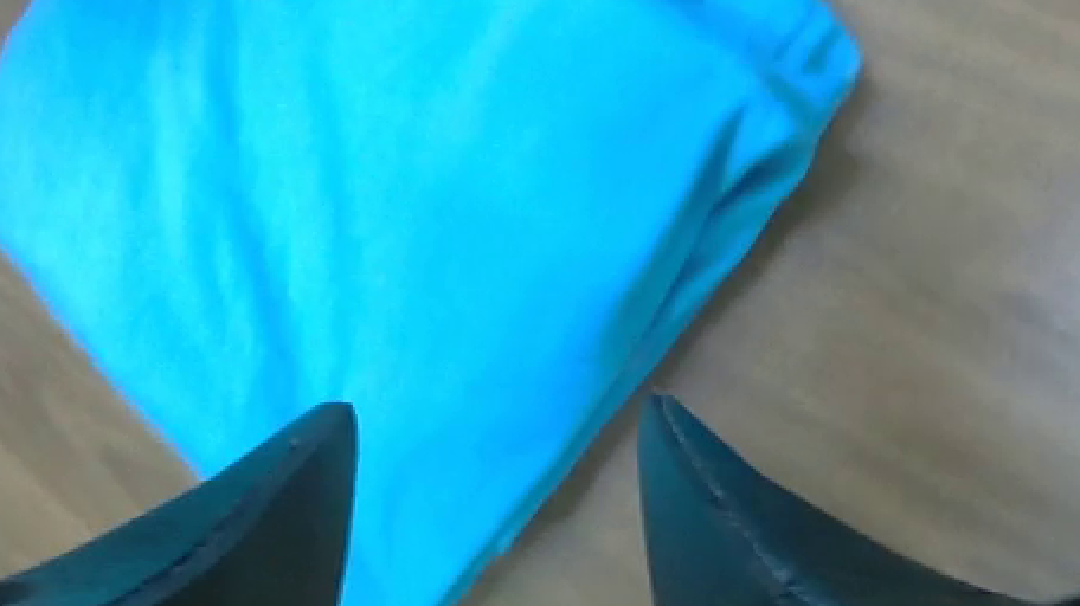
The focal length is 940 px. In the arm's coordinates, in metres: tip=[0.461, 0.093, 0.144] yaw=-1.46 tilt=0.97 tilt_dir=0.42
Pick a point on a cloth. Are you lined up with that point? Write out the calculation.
Cloth: at (389, 114)
Spot straight below the gripper: (680, 382)
Gap right in the picture ≈ -0.077 m
Gap up in the picture ≈ 0.076 m
Picture right, in the arm's axes = (cos(yaw), sin(yaw)) = (cos(-1.46), sin(-1.46)) = (0.111, -0.994)
Picture up, in the arm's axes = (-sin(yaw), cos(yaw)) = (0.994, 0.111)
Move = gap right × picture right + gap up × picture up = -0.077 × (0.111, -0.994) + 0.076 × (0.994, 0.111) = (0.067, 0.085) m
Goal = tip + move = (0.461, 0.093) + (0.067, 0.085) = (0.528, 0.178) m
Length of the move = √(0.067² + 0.085²) = 0.108 m
Lined up (within 0.02 m)? 0.108 ≥ 0.02, so no
